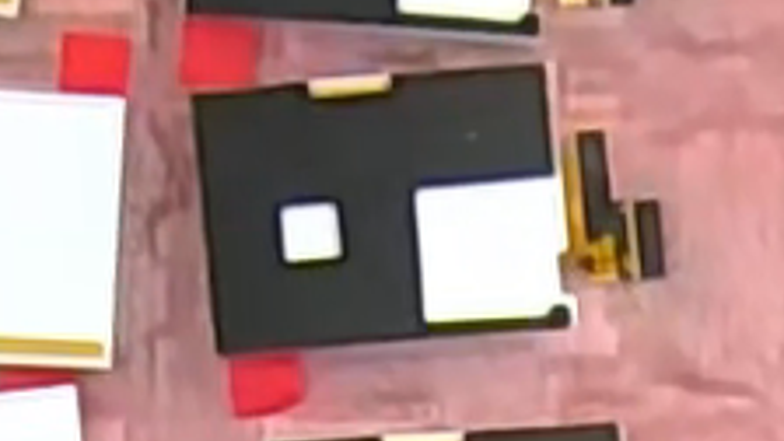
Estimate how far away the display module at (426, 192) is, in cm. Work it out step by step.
Opposite edges: (205, 249), (659, 209)
Physical size ≈ 5.9 cm
Size in the image = sqrt((659 - 205)^2 + (249 - 209)^2) = 456 px
Focal length ≈ 1990 px
Depth = focal length * physical size / size in the image = 1990 * 5.9 / 456 = 25.7 cm
